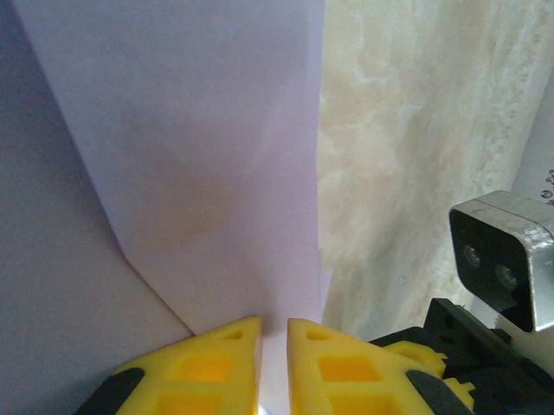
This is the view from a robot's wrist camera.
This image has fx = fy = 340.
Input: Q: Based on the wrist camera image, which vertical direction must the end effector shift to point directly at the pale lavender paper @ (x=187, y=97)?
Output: Up.
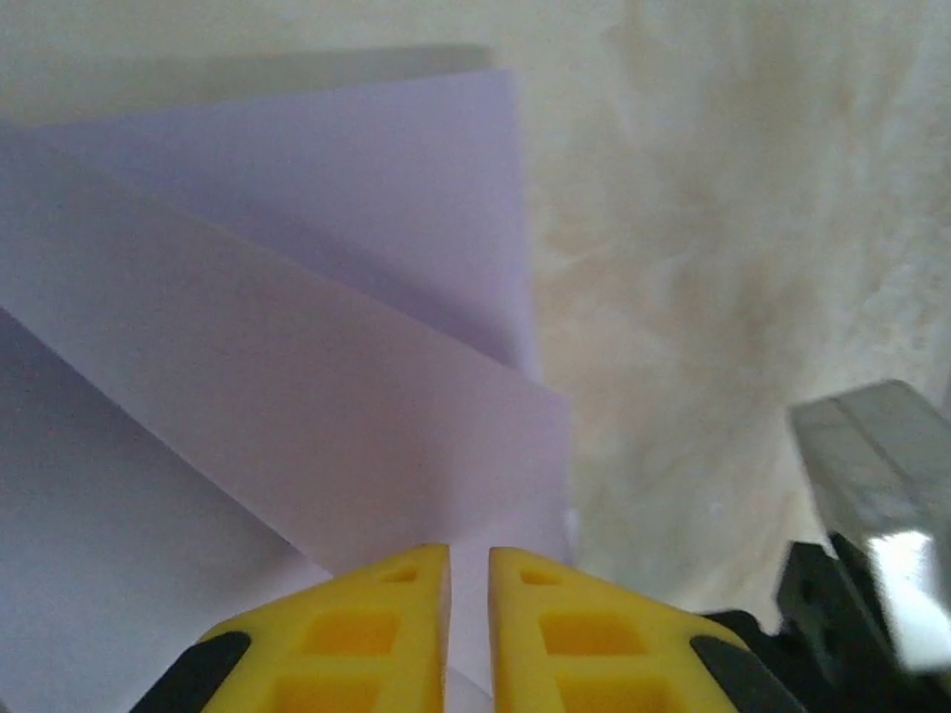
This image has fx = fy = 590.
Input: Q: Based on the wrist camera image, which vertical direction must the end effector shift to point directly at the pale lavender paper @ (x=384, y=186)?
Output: Up.
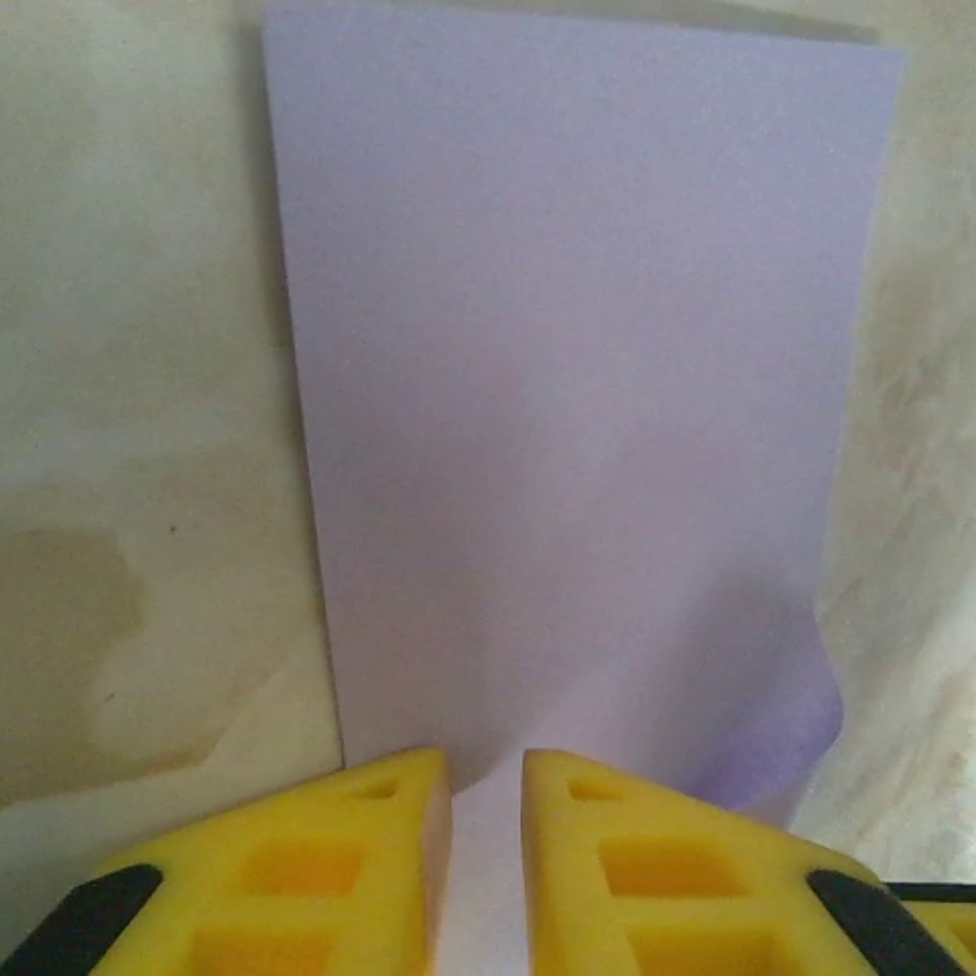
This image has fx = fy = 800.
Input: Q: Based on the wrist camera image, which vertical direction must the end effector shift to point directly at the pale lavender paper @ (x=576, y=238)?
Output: Up.
